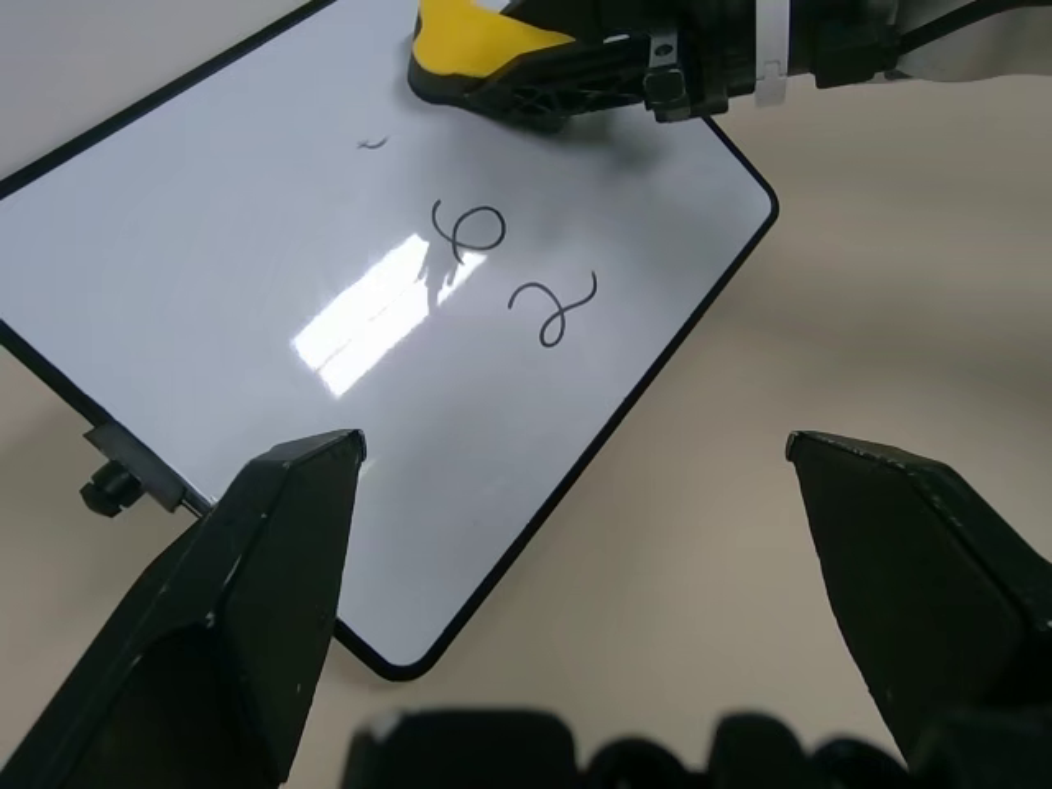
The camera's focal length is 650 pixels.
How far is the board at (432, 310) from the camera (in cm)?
21.8
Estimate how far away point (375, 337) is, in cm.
21.7
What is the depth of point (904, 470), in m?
0.076
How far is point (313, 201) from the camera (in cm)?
21.7
